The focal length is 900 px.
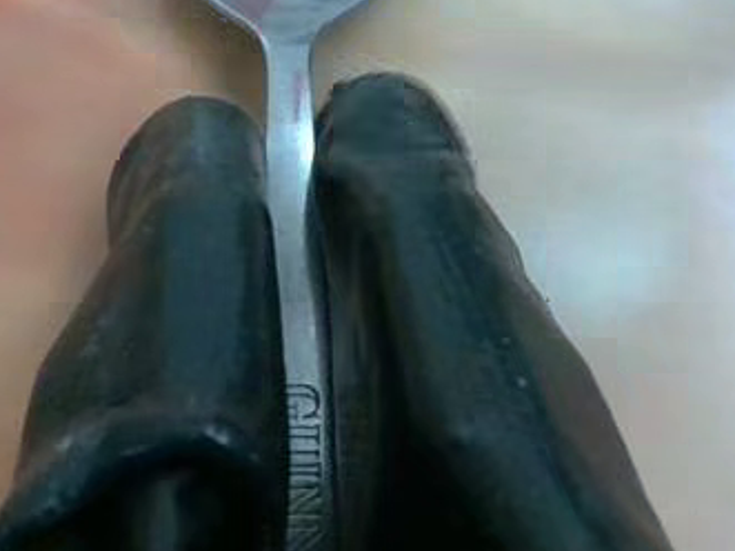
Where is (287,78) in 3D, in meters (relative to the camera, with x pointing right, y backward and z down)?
(-0.010, -0.113, -0.025)

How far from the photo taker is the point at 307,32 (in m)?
0.116

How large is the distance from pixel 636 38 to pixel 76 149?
72 millimetres

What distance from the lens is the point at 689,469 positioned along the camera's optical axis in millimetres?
91

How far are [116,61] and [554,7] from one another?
5.7 cm

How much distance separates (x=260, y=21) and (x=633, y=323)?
0.196 feet

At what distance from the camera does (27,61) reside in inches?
4.46

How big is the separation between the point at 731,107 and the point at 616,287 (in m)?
0.031

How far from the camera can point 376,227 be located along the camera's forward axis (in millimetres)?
84

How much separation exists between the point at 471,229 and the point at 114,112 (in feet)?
0.159

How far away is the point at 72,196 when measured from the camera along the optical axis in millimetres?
102

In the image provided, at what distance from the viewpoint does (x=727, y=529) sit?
88 mm

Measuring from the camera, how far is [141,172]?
3.86 inches

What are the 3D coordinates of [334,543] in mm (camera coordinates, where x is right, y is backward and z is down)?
(-3, -79, 23)

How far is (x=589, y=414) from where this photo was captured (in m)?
0.077

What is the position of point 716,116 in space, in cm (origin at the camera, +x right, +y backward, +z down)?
(4.2, -11.3, -1.9)

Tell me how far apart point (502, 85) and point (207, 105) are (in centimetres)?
3.6

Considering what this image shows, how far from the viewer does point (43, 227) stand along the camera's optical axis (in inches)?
3.96
